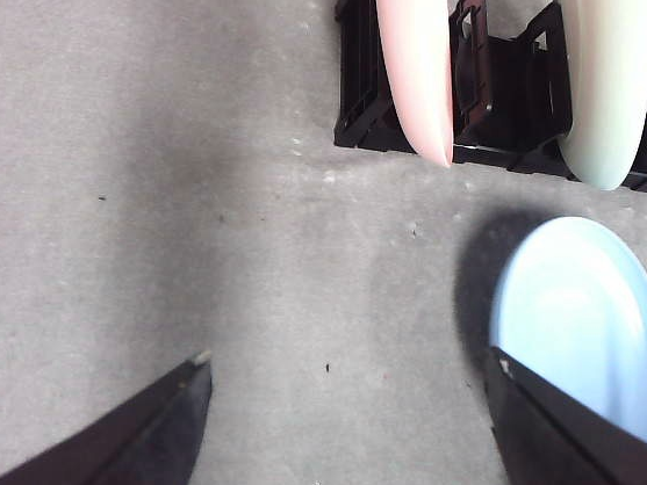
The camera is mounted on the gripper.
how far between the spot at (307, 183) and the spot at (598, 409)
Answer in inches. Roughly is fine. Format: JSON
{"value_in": 12}
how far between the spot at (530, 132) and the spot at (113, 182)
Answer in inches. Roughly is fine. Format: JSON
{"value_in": 12}
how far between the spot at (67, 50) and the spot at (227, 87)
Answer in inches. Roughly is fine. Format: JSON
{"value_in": 4}
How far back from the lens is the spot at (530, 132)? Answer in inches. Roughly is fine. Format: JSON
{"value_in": 17}
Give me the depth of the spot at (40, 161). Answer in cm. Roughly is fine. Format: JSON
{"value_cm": 33}
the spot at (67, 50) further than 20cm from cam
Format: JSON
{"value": true}
